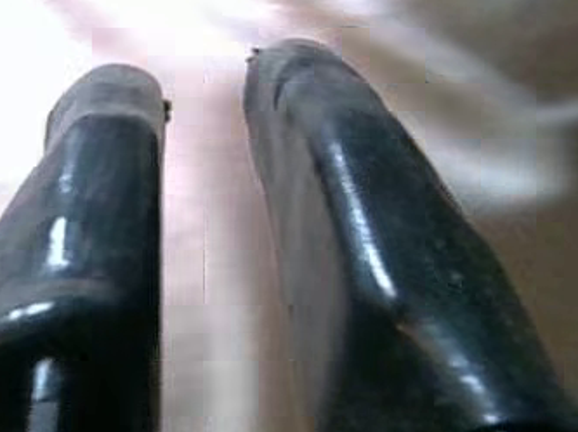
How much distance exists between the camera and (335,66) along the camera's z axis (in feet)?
0.269

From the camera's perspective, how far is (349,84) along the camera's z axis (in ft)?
0.253

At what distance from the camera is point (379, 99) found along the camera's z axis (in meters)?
0.076

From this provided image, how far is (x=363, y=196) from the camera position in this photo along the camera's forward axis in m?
0.063

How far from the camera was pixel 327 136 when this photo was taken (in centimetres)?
6.8

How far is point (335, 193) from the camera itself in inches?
2.51

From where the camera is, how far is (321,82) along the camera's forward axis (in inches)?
3.03

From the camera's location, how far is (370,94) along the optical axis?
77mm
